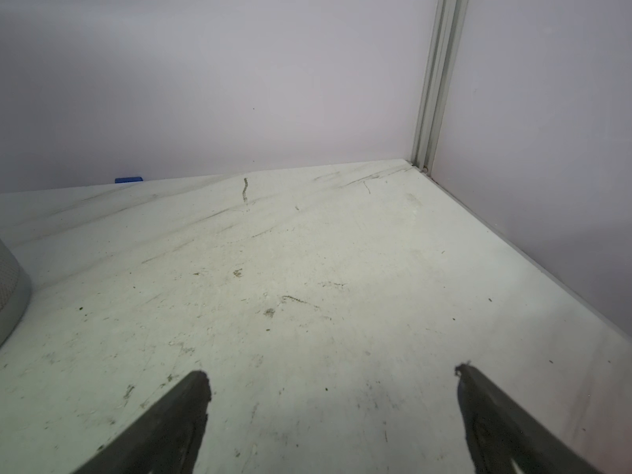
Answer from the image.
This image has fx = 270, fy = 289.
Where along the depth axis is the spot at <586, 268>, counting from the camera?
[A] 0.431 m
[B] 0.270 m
B
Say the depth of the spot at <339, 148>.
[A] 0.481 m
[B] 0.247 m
A
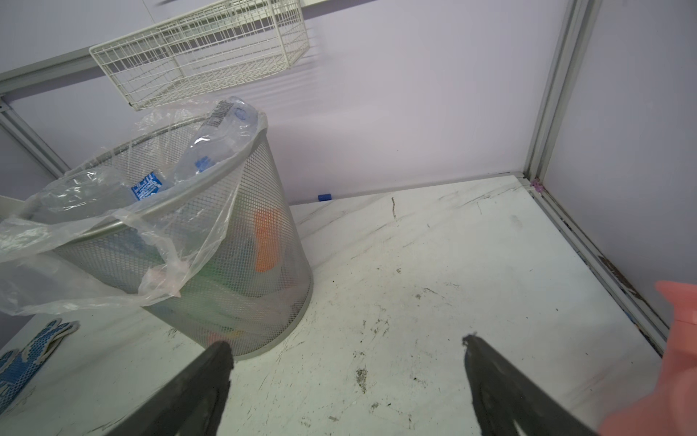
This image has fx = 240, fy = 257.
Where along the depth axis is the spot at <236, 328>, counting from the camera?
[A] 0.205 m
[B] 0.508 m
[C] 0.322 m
C
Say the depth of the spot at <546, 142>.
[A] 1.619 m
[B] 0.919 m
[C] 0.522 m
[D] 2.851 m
C
